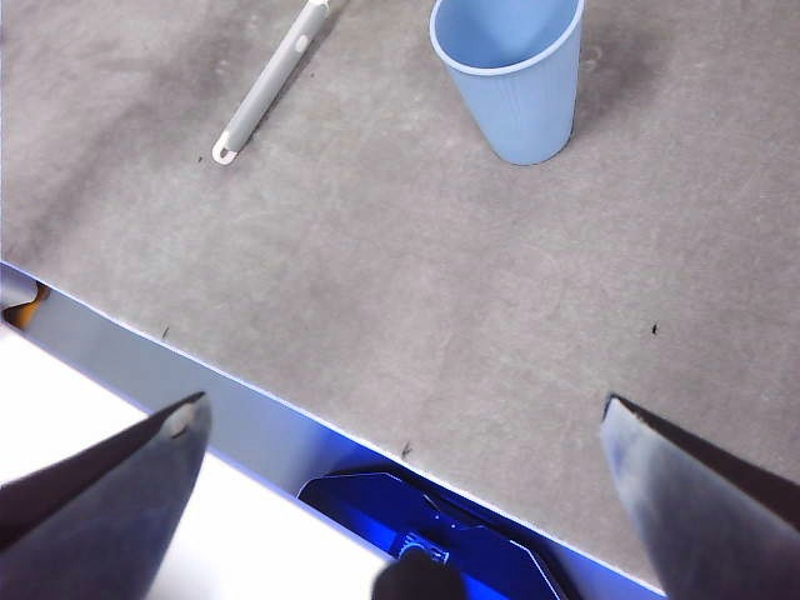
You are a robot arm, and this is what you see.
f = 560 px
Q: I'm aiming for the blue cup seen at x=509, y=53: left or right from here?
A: right
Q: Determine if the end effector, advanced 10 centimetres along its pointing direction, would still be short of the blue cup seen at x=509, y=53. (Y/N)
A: Y
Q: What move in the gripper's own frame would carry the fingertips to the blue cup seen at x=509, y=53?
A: right: 6.4 centimetres, up: 8.8 centimetres, forward: 28.0 centimetres
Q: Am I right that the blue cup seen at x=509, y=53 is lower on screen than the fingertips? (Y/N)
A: N
